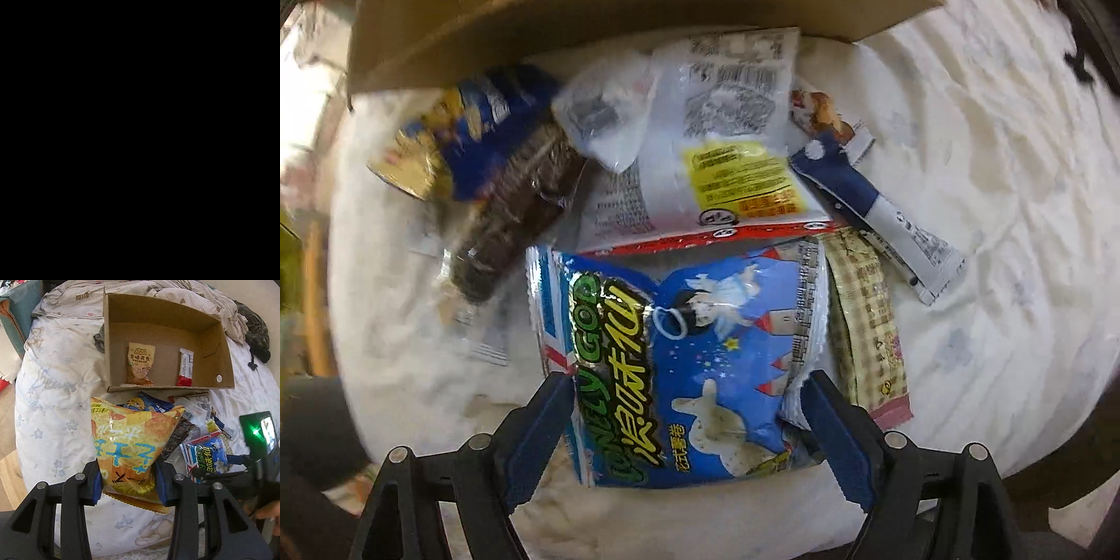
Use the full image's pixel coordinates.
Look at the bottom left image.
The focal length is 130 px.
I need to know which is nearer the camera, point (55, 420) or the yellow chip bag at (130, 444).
The yellow chip bag at (130, 444).

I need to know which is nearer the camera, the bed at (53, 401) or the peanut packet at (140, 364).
The bed.

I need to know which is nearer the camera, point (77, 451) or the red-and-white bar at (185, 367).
Point (77, 451).

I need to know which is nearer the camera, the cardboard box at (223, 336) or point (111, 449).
Point (111, 449).

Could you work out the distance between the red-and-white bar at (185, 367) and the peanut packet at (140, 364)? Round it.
Around 12 cm.

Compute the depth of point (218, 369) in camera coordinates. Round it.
Around 28 cm.

